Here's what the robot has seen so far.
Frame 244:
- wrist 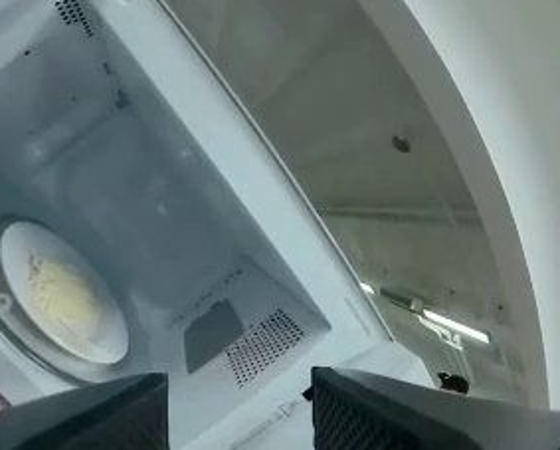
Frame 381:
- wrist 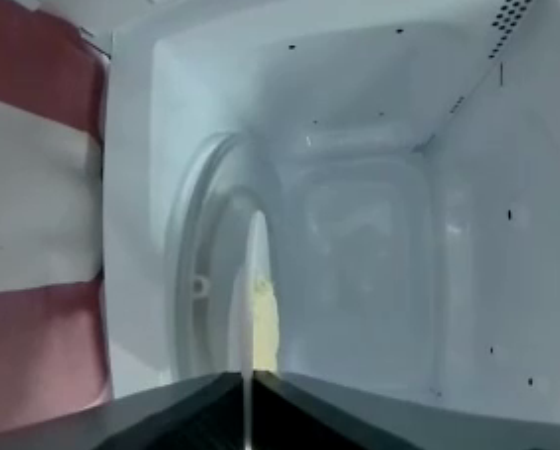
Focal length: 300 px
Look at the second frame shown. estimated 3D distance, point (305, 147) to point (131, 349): 26.8 centimeters
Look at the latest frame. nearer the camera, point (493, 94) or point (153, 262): point (153, 262)
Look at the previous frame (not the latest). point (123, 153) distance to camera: 36.5 centimeters
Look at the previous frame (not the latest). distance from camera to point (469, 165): 136.5 centimeters
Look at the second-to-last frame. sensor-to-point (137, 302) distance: 38.0 centimeters
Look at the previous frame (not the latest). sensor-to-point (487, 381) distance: 404.7 centimeters
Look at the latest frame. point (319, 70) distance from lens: 19.1 centimeters
